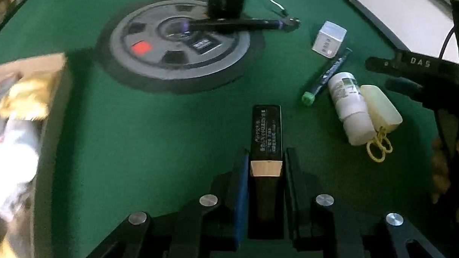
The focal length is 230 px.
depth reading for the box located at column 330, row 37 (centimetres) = 30.6
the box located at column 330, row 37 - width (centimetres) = 3.6
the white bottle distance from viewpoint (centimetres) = 22.1
